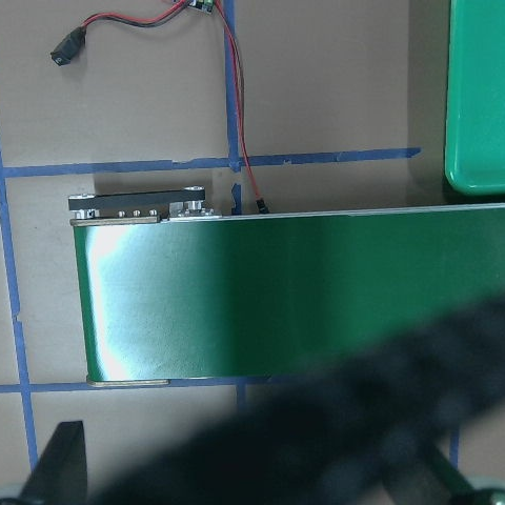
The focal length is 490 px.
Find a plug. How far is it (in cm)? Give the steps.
Location: (67, 49)
Edges: (55, 62), (85, 32)
Apparent size = √((85 − 55)² + (62 − 32)²) = 42 px
Physical size ≈ 4.2 cm
Distance from the camera = focal length × physical size / apparent size = 490 × 4.2 / 42 = 49.0 cm
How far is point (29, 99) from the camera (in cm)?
48.0
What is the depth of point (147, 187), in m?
0.496
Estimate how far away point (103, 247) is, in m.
0.439
